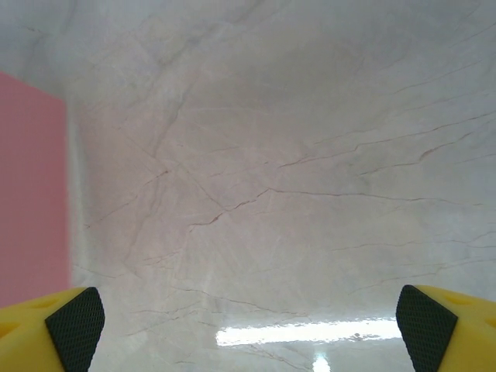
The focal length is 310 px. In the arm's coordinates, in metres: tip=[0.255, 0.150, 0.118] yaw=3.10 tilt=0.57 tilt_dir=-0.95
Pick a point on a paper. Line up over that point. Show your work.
Paper: pixel (32, 194)
Where the gripper would land: (311, 237)
Error right in the image ≈ -0.214 m
Error up in the image ≈ 0.027 m
Image right, in the arm's axes = (cos(yaw), sin(yaw)) = (cos(3.10), sin(3.10)) = (-0.999, 0.042)
Image up, in the arm's axes = (-sin(yaw), cos(yaw)) = (-0.042, -0.999)
Move = error right × image right + error up × image up = -0.214 × (-0.999, 0.042) + 0.027 × (-0.042, -0.999) = (0.213, -0.036) m
New position = tip + move = (0.255, 0.150) + (0.213, -0.036) = (0.468, 0.114) m
Length of the move = √(0.213² + (-0.036)²) = 0.216 m
Lined up already (within 0.02 m)? 0.216 ≥ 0.02, so no
